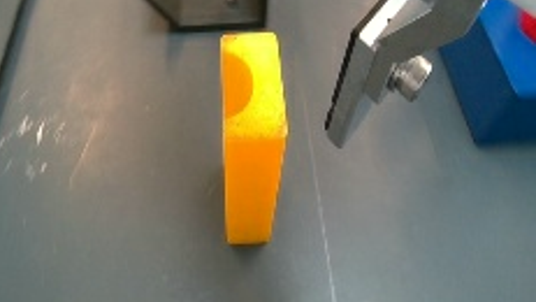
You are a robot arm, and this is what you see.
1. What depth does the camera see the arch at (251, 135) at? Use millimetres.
It's 161 millimetres away.
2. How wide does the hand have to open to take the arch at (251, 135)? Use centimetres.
About 2.8 centimetres.
